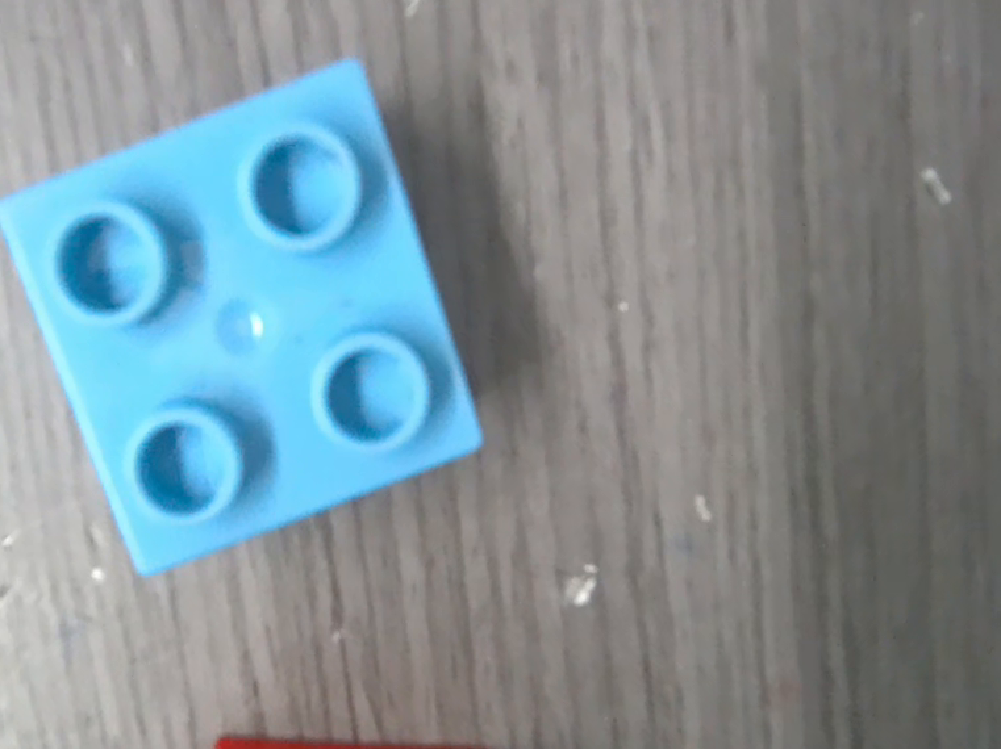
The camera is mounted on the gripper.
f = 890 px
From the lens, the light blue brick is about 7.2cm away.
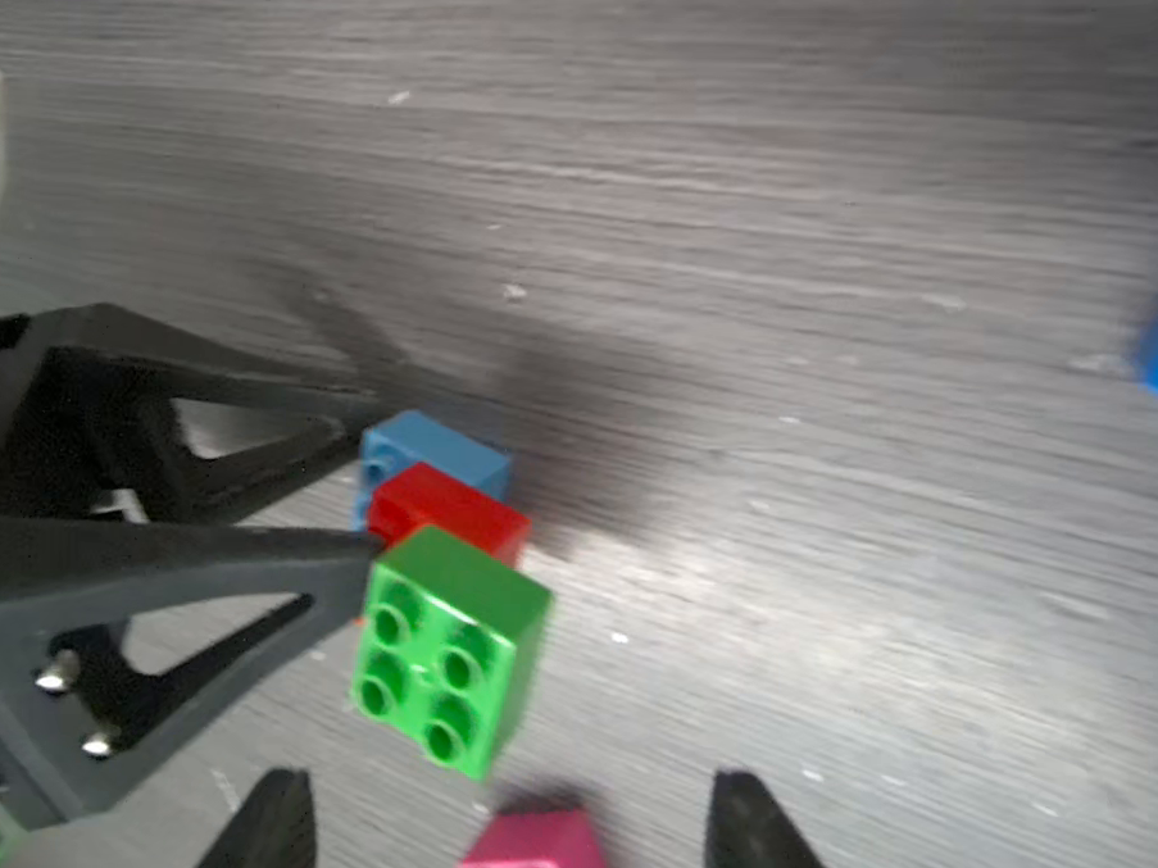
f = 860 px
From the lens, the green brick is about 16.0cm away.
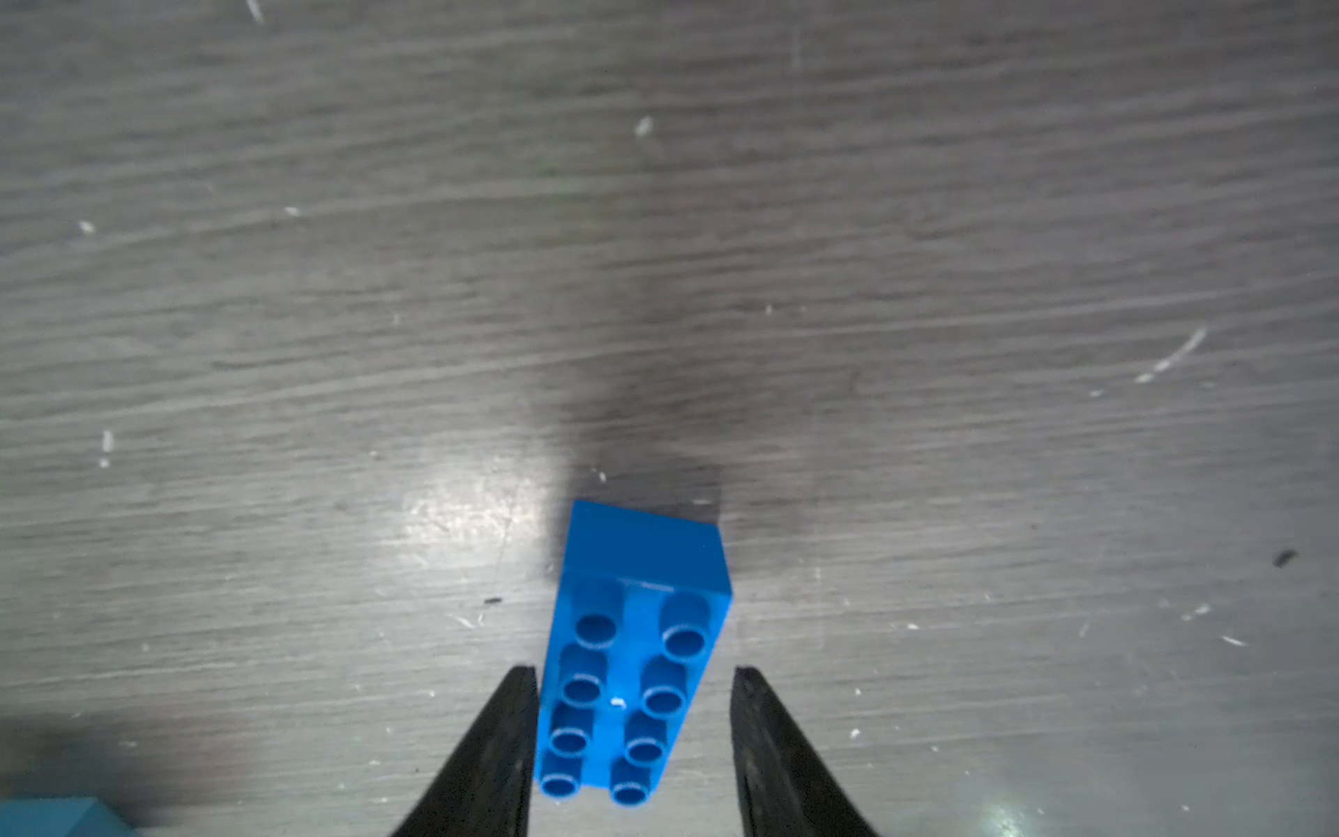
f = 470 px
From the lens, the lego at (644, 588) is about 8.5cm away.
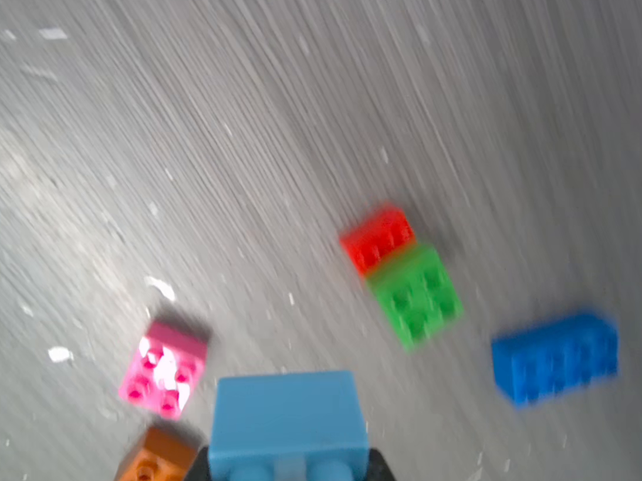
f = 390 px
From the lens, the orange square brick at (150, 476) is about 19.4cm away.
